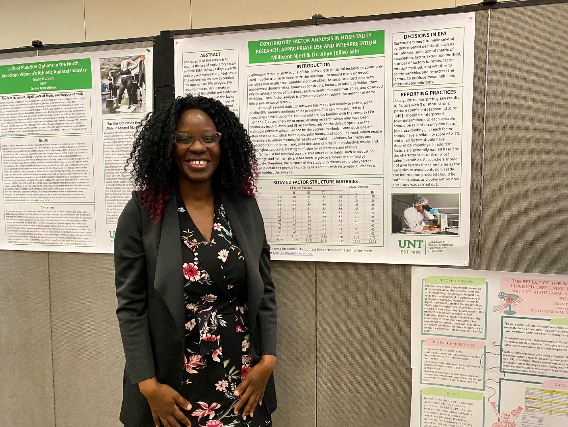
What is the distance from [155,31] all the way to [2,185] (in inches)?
45.0

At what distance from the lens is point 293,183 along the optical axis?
1.39 metres

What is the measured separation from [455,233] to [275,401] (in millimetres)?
879

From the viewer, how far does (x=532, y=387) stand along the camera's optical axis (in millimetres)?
1288

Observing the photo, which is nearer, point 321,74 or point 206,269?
point 206,269

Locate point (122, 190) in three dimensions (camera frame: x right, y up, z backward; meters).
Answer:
(-0.70, 0.10, -1.54)

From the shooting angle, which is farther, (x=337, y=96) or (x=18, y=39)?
(x=18, y=39)

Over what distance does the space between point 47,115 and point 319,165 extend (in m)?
1.23

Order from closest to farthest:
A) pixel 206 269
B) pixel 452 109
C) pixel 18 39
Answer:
pixel 206 269 < pixel 452 109 < pixel 18 39

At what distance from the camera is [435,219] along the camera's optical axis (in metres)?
1.30

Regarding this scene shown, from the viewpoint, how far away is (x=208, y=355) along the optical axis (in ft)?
3.44

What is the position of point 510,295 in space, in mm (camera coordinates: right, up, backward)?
(821, -295, -1278)

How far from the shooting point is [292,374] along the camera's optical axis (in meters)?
1.46

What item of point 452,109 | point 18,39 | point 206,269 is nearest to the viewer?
point 206,269

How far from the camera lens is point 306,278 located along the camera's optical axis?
1.43 meters

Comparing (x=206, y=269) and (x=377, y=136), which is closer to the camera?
(x=206, y=269)

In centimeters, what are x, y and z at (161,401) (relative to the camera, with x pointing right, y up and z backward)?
(-35, -54, -102)

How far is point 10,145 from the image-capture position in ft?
5.32

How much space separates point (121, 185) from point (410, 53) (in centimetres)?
128

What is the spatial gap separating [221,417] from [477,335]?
955 millimetres

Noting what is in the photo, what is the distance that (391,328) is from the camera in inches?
54.4

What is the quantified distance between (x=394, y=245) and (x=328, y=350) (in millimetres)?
506

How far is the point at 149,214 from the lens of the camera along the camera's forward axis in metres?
1.04
